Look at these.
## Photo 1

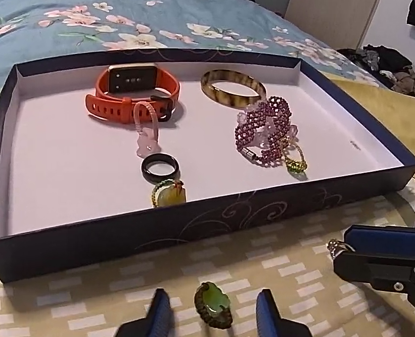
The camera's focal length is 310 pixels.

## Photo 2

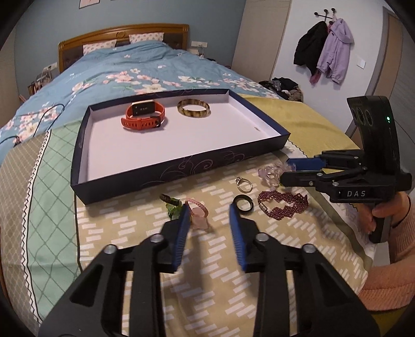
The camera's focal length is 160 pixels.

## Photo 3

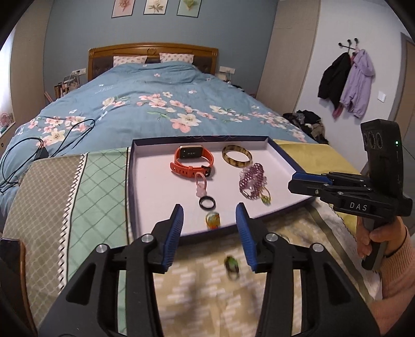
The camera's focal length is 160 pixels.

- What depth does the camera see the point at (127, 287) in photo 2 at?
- 3.3 inches, roughly.
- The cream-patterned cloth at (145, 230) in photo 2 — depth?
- Estimated at 4.9 inches.
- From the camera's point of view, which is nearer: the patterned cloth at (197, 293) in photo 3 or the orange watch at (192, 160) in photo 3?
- The patterned cloth is nearer the lens.
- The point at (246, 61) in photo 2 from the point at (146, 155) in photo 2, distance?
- ~98.1 inches
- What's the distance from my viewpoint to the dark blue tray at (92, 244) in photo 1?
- 4.7 inches, roughly.
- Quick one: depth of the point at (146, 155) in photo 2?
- About 7.4 inches.
